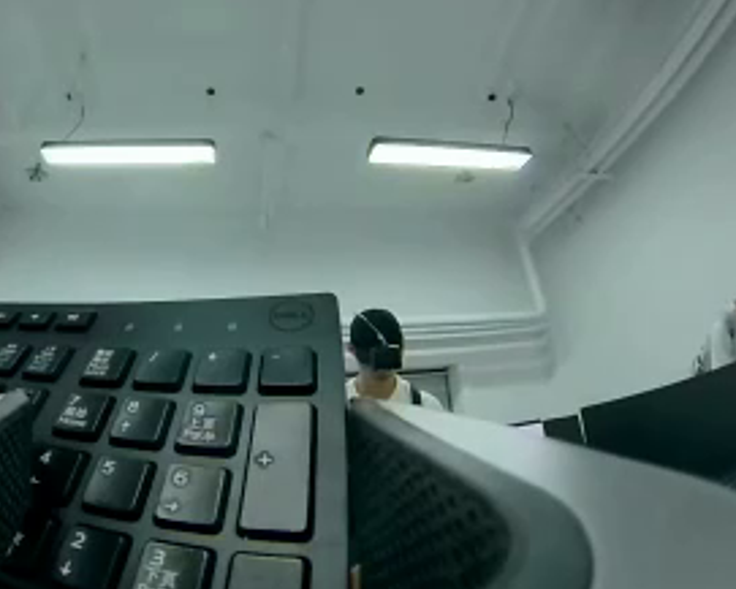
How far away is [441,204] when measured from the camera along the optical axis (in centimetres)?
421.4

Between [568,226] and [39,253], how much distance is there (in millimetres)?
4954

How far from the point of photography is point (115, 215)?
3.33 meters

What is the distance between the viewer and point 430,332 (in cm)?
383.9

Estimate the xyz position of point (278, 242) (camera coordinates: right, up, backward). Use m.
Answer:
(-0.788, 0.457, -3.702)

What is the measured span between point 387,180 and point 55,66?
2.90m

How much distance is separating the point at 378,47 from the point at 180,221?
2.31m

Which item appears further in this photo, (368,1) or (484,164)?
(484,164)

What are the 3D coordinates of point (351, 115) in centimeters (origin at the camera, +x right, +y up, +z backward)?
(-5.9, 132.9, -299.8)

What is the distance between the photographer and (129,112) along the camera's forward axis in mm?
2492

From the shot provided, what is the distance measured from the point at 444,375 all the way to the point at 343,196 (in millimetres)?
1921

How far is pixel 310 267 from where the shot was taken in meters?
3.72

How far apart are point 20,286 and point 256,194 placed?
2.45 meters

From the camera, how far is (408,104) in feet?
10.12

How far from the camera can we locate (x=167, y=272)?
10.975ft

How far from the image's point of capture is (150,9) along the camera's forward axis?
1.83 metres

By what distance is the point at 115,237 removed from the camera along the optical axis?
3.27 meters

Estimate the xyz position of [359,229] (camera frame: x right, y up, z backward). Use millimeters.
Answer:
(-62, 601, -3955)

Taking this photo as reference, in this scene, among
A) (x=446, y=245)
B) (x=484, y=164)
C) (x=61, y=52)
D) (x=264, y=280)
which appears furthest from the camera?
(x=446, y=245)

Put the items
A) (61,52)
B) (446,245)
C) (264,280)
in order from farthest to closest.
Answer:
(446,245)
(264,280)
(61,52)

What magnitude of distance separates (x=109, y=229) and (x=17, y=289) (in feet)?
3.56

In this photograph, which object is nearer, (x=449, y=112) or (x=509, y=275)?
(x=449, y=112)

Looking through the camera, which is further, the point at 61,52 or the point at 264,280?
the point at 264,280
